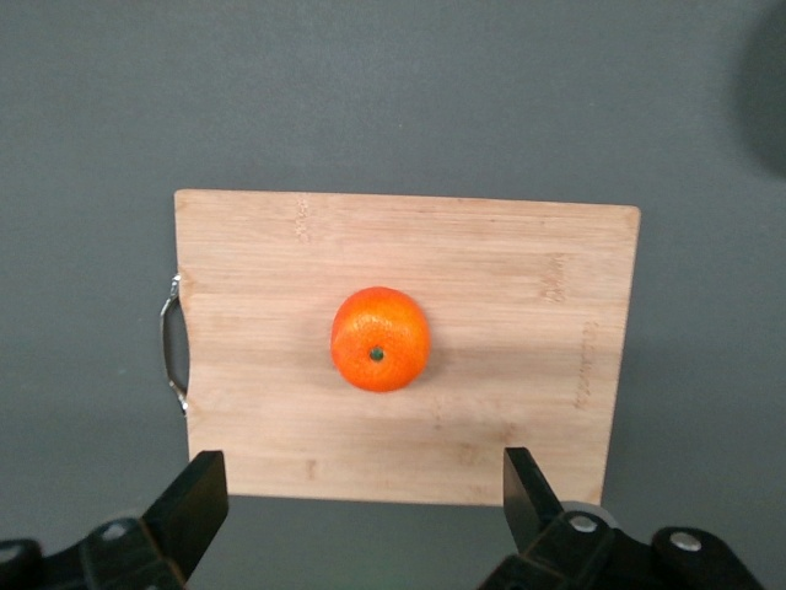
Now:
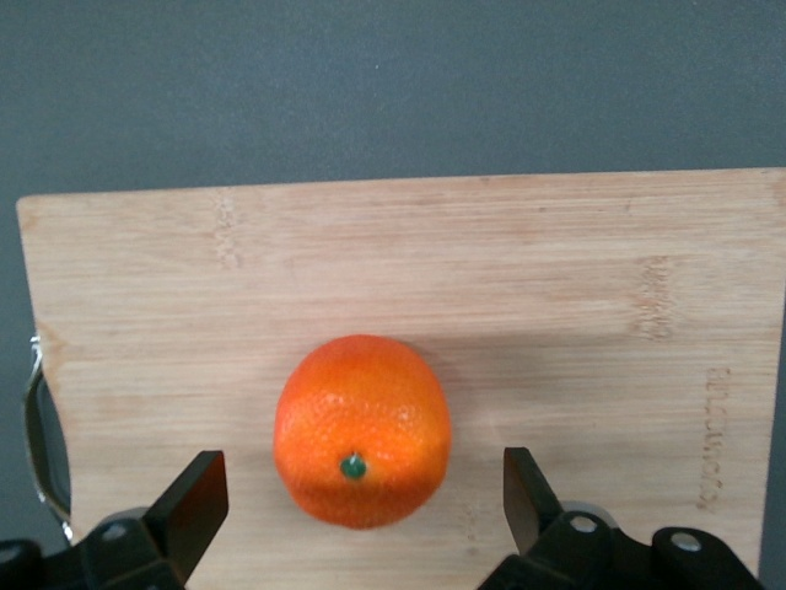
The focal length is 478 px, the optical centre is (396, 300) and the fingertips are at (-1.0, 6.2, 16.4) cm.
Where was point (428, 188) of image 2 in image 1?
[426, 203]
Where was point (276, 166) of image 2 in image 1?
[334, 181]
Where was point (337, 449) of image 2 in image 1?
[369, 344]
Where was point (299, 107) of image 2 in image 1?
[350, 146]
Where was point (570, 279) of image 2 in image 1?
[506, 263]
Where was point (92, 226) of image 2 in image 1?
[220, 211]
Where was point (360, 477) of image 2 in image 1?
[380, 360]
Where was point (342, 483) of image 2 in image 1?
[369, 363]
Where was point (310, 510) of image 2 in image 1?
[349, 379]
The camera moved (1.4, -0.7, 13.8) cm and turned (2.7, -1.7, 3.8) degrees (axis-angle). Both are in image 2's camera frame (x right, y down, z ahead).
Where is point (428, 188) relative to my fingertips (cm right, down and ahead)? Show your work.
In image 1: (426, 203)
Lens distortion: small
Without the rotation = (426, 203) rotated by (-2.7, 1.7, -3.8) degrees = (434, 224)
Parallax in y = 224 - 188 = 36 px
Pixels from centre = 224 - 300 = -76 px
Depth = (focal length * move down - pixels from centre * move ahead) / parallax = (478 * (-0.7) - (-76) * 13.8) / 36 = (-334.6 - (-1048.8)) / 36 = 714.2 / 36 = 19.8 cm
Right of the camera = (x - centre x) * depth / focal length = (428 - 396) * 19.8 / 478 = 1.3 cm
Down from the camera = (y - centre y) * depth / focal length = (188 - 300) * 19.8 / 478 = -4.6 cm
From the fingertips = (right, down, depth) - fingertips = (1.3, -4.6, 19.8) - (-1.0, 6.2, 16.4) = (2.3, -10.8, 3.4) cm
Would the fingertips close on that exact spot? no
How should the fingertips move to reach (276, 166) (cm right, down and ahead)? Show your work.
In image 1: (334, 181)
Lens distortion: small
Without the rotation = (334, 181) rotated by (-2.7, 1.7, -3.8) degrees = (342, 209)
Parallax in x = 342 - 276 = 66 px
Pixels from centre = 342 - 396 = -54 px
Depth = (focal length * move right - pixels from centre * move ahead) / parallax = (478 * 1.4 - (-54) * 13.8) / 66 = (669.2 - (-745.2)) / 66 = 1414.4 / 66 = 21.4 cm
Right of the camera = (x - centre x) * depth / focal length = (276 - 396) * 21.4 / 478 = -5.4 cm
Down from the camera = (y - centre y) * depth / focal length = (166 - 300) * 21.4 / 478 = -6.0 cm
From the fingertips = (right, down, depth) - fingertips = (-5.4, -6.0, 21.4) - (-1.0, 6.2, 16.4) = (-4.4, -12.2, 5.0) cm
Would the fingertips close on that exact spot? no
